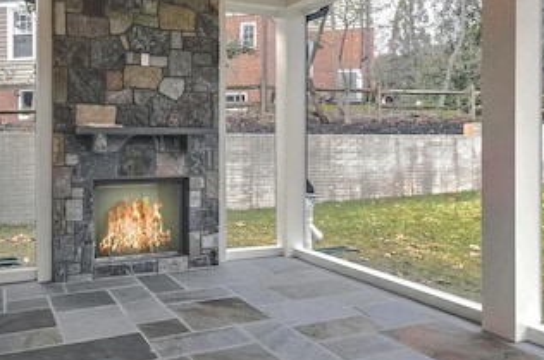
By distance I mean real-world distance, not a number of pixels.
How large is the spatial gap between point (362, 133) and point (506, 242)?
190 cm

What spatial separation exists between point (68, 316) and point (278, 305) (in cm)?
143

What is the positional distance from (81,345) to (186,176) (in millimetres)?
2030

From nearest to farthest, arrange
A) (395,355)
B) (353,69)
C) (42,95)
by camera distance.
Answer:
(395,355)
(42,95)
(353,69)

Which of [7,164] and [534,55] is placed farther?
[7,164]

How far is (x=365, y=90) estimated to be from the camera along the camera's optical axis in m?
4.56

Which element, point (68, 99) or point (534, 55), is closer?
point (534, 55)

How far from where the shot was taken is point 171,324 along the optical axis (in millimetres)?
3208

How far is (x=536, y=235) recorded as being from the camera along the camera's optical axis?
3111 mm

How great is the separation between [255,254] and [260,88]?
1.66 meters

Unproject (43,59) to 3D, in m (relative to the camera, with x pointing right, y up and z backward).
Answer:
(-1.85, 0.97, -3.94)

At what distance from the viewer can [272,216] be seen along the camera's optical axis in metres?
5.22

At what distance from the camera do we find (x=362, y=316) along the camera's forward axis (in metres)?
3.48

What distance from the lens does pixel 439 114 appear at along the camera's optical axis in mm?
3947

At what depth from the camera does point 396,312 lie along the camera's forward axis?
3.57 meters

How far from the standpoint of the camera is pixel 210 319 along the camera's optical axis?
3327 mm

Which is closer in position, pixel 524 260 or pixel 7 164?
pixel 524 260

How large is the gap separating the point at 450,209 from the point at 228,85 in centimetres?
231

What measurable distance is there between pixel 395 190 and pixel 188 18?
2375 mm

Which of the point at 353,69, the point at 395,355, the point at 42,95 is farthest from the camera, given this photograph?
the point at 353,69

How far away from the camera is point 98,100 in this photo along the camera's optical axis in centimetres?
413

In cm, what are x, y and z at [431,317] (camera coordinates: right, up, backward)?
(103, -89, -348)

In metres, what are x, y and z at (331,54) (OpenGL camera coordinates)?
(0.55, 1.21, -4.88)
